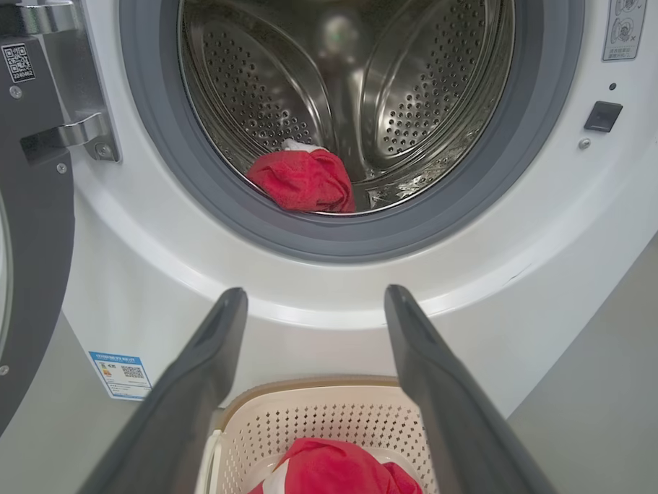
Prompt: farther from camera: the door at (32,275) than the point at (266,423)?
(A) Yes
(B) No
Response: B

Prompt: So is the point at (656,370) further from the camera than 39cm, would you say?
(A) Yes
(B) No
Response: A

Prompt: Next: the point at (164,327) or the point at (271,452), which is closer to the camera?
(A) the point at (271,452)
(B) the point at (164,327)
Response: B

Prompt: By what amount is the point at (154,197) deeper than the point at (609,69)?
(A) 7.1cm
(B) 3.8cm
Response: A

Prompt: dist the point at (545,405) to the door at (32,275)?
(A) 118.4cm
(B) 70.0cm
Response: B

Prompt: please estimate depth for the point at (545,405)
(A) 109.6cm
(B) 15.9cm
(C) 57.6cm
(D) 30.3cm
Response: C

